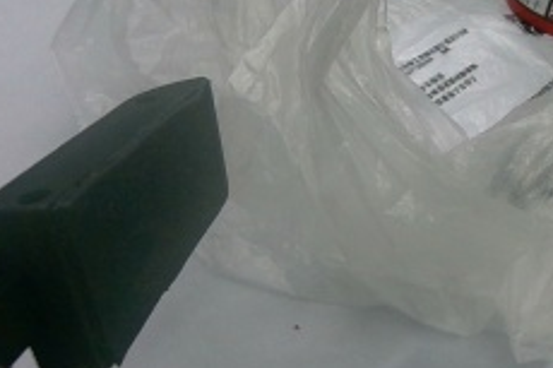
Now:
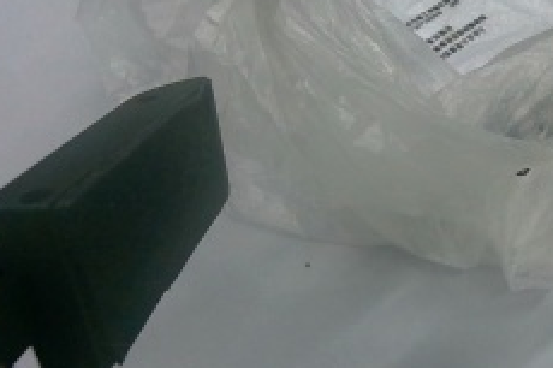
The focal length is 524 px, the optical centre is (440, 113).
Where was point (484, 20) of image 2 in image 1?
[475, 69]
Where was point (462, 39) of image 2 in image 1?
[454, 88]
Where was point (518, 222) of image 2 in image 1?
[525, 288]
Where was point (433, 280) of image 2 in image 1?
[432, 347]
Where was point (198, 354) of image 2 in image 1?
out of view
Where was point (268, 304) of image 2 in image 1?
out of view
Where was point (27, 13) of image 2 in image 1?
out of view
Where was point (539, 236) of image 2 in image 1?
[546, 303]
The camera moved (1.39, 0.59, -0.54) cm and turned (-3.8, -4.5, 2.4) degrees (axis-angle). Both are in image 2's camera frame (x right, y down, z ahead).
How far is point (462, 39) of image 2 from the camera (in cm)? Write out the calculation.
In image 1: (454, 88)
Lens distortion: small
With the camera's turn undone = (454, 88) rotated by (3.8, 4.5, -2.4) degrees = (494, 51)
Parallax in x = 494 − 462 = 32 px
Pixels from centre = 494 − 440 = 54 px
Depth = (focal length × move right − pixels from centre × move ahead) / parallax = (524 × 1.39 − 54 × (-0.54)) / 32 = (728.36 − (-29.16)) / 32 = 757.52 / 32 = 23.7 cm
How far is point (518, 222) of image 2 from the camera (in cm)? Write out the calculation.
In image 1: (525, 288)
Lens distortion: small
With the camera's turn undone = (525, 288) rotated by (3.8, 4.5, -2.4) degrees = (572, 248)
Parallax in x = 572 − 518 = 54 px
Pixels from centre = 572 − 440 = 132 px
Depth = (focal length × move right − pixels from centre × move ahead) / parallax = (524 × 1.39 − 132 × (-0.54)) / 54 = (728.36 − (-71.28)) / 54 = 799.64 / 54 = 14.8 cm
